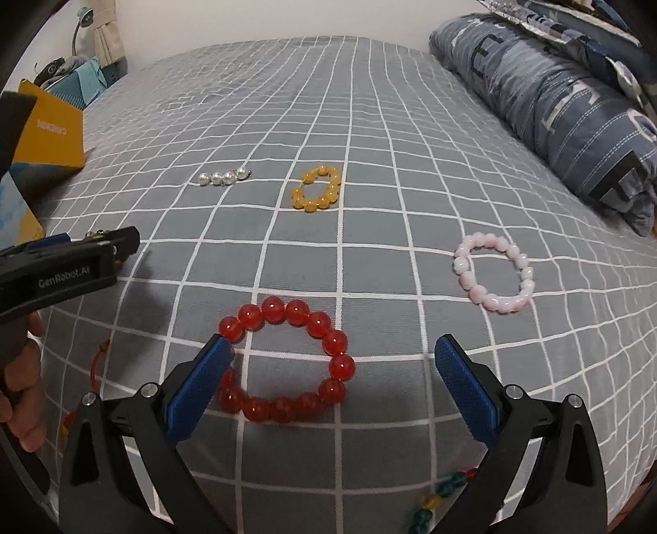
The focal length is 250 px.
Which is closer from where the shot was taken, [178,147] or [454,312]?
[454,312]

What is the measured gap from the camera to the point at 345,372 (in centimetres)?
11.8

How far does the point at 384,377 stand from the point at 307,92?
48.5cm

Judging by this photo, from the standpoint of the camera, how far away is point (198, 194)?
0.194 metres

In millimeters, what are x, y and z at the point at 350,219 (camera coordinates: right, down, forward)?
(11, -36, 184)

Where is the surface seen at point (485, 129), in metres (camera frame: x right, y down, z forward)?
(0.296, -0.273, 0.382)

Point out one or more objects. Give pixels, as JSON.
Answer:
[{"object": "red bracelet", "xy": [288, 365]}]

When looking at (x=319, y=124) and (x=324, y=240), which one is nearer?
(x=324, y=240)

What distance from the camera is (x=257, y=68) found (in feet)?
1.712

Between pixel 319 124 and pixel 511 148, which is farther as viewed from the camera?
pixel 511 148

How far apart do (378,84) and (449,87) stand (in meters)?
0.254

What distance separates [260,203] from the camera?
7.44 inches

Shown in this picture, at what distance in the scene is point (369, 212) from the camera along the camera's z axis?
0.190 m

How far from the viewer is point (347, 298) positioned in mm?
146

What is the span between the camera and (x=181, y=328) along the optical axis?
0.124 metres

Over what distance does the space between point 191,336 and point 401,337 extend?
12.0 centimetres

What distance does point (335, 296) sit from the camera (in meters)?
0.147

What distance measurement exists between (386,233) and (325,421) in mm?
128
